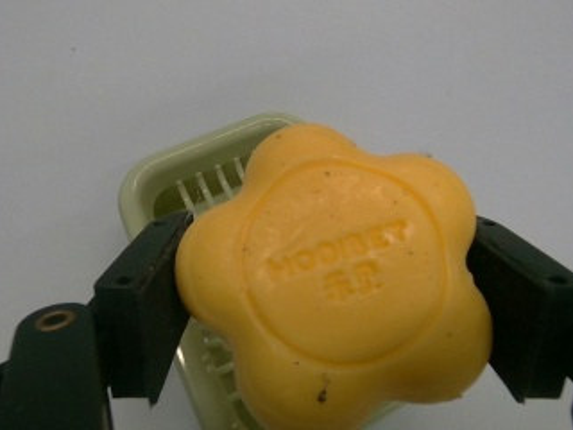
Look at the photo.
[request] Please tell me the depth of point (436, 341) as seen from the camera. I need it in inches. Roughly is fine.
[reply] 3 in.
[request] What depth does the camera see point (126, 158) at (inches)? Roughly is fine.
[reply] 7 in.
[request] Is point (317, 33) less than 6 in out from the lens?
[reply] No.
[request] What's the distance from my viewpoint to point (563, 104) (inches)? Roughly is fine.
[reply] 9 in.
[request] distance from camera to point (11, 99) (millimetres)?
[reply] 201 mm.
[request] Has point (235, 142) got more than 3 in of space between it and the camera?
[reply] Yes.
